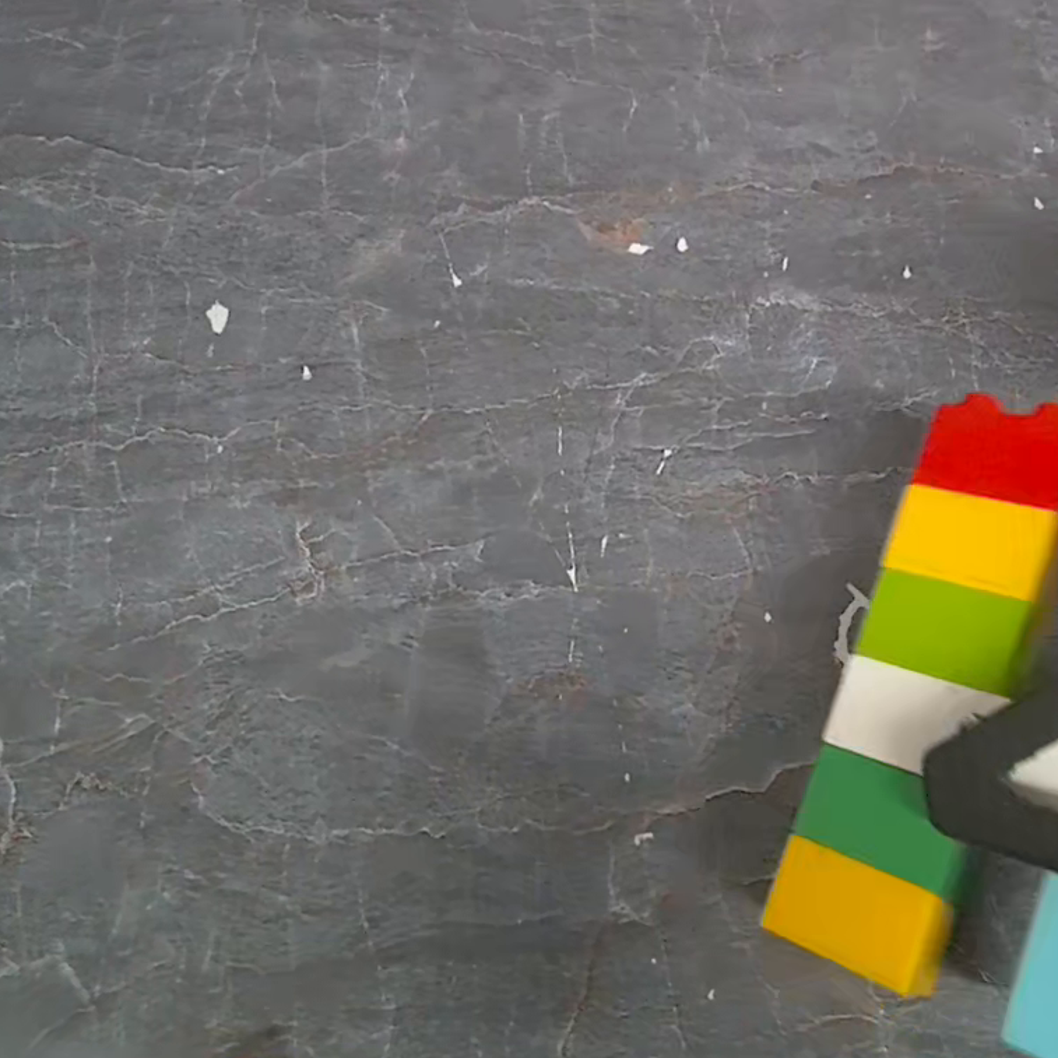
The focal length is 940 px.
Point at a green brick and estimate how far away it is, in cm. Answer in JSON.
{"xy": [861, 809], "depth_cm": 20.0}
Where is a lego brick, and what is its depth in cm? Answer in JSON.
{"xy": [842, 909], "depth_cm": 19.5}
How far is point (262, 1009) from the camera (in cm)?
20.8
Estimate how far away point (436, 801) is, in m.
0.228
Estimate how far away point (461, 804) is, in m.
0.228
